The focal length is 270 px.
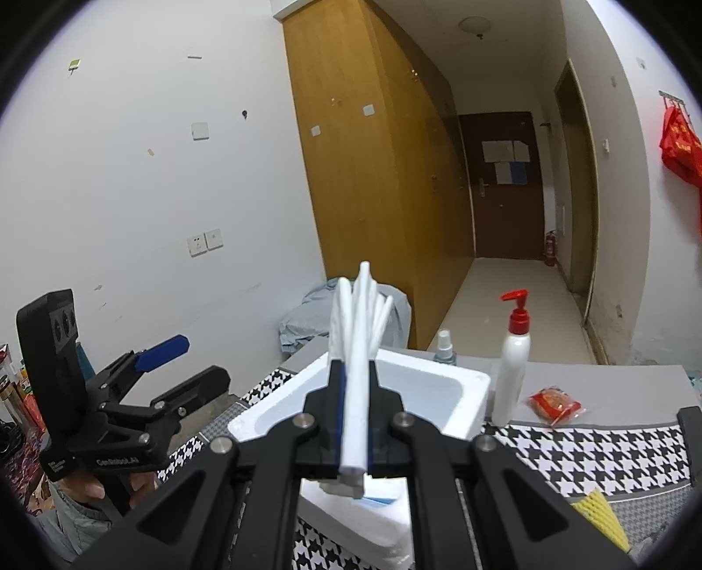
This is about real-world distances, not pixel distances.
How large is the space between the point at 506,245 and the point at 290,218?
3033 millimetres

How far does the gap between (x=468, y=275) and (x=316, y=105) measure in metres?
2.456

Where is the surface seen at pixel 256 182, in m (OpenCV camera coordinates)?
(-0.486, -0.590, 1.220)

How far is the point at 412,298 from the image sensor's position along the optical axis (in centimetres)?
150.5

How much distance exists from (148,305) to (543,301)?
2.826 metres

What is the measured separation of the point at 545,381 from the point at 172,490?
1.660 feet

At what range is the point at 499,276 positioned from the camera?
2.757 metres

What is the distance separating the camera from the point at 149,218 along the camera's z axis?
80.0 centimetres

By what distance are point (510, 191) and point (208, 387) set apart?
379.1 centimetres

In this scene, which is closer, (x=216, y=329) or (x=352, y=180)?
(x=216, y=329)

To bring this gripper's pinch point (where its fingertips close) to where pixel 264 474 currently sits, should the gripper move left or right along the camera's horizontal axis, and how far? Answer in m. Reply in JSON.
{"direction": "left", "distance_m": 0.023}

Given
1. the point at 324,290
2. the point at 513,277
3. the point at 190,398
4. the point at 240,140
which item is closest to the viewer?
the point at 190,398

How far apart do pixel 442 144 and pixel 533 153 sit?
1.635m

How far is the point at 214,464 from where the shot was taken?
0.177ft

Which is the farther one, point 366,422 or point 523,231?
point 523,231

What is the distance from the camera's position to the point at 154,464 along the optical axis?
0.084 m

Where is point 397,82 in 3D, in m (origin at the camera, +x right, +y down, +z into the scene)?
(0.271, -1.289, 1.206)

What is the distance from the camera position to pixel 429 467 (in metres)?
0.057

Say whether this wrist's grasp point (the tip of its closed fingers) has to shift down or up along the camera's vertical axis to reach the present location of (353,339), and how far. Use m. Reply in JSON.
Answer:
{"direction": "up", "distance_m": 0.021}

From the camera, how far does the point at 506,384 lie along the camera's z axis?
0.287 m

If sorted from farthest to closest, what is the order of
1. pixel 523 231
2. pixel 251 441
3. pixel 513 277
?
pixel 523 231 → pixel 513 277 → pixel 251 441

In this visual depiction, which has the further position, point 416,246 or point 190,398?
point 416,246

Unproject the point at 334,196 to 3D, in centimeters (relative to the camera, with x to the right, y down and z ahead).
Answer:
(-10.0, -59.0, 147.5)

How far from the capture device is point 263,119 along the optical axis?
46.27 inches

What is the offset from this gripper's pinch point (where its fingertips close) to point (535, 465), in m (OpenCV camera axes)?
(0.235, 0.178, 0.104)

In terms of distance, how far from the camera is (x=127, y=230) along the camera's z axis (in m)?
0.725

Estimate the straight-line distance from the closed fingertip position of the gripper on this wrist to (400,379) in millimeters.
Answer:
151
